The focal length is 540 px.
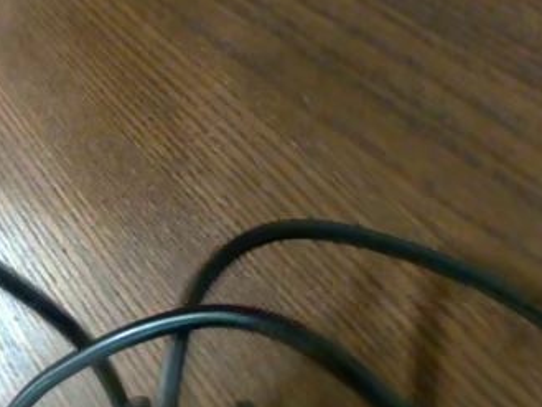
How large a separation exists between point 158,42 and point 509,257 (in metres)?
0.101

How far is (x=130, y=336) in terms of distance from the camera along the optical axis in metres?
0.119

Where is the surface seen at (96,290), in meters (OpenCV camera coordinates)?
(-0.043, 0.022, 0.127)

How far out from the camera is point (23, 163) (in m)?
0.145

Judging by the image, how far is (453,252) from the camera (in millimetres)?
113

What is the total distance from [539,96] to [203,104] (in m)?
0.074

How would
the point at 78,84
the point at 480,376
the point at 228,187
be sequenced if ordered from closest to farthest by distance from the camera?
the point at 480,376 → the point at 228,187 → the point at 78,84

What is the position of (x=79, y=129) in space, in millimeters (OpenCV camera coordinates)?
(-53, -21, 144)

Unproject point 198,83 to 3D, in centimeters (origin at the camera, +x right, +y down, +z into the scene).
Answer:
(-1.9, -3.1, 13.9)

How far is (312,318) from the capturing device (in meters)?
0.115

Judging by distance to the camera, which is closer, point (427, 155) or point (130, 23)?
point (427, 155)

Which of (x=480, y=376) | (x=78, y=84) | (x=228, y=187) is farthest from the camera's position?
(x=78, y=84)

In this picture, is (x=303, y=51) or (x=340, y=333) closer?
(x=340, y=333)

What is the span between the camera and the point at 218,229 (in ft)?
0.411

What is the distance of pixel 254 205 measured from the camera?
12.5 centimetres

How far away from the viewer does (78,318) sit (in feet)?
0.414

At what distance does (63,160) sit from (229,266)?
5.8 cm

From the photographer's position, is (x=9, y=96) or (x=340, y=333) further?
(x=9, y=96)

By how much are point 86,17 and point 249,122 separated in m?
0.065

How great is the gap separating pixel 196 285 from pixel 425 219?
5.2 cm

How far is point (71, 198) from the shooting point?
13.7cm

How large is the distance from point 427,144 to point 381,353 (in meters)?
0.046

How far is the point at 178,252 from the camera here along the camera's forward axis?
126mm
